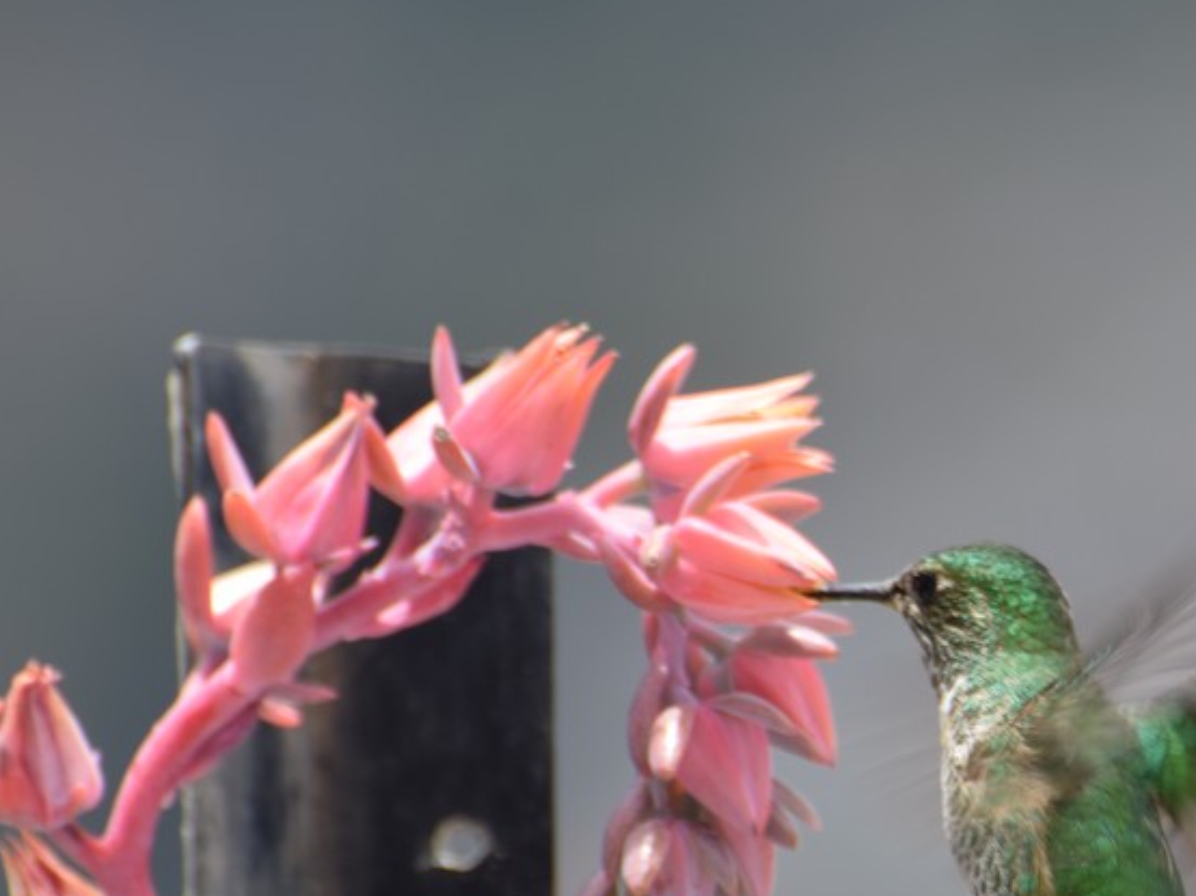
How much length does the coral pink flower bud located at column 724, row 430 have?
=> Approximately 0.020 m
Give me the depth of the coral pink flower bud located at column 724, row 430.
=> Approximately 0.396 m
